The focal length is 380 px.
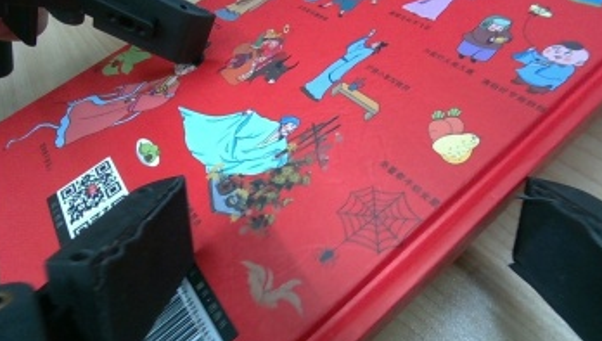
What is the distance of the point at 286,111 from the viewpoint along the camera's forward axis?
11.9 cm

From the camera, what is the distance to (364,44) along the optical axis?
12.9 cm

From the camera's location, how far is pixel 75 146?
134 mm

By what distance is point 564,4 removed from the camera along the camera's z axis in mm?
102

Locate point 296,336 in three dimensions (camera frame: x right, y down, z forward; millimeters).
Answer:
(-1, 31, 70)

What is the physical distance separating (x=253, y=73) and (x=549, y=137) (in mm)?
98

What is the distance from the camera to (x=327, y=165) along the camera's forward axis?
0.298 ft

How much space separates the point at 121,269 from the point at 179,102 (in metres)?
0.09

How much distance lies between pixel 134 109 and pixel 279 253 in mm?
97

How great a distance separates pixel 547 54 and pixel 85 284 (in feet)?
0.37

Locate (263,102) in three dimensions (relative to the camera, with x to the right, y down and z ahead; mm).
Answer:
(-12, -23, 126)

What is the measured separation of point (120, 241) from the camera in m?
0.06

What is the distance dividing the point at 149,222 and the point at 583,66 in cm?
10.6

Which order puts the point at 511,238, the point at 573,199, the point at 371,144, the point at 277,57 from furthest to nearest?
the point at 277,57 → the point at 511,238 → the point at 371,144 → the point at 573,199

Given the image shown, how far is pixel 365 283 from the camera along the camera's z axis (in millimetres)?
72

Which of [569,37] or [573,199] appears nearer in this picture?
[573,199]

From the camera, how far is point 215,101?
136 mm

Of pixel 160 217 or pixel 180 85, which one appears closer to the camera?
pixel 160 217

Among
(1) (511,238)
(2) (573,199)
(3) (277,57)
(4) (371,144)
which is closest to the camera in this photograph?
(2) (573,199)

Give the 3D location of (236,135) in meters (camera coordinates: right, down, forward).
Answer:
(-0.020, -0.011, 0.120)

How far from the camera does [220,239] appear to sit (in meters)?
0.09

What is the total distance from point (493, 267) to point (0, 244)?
144mm
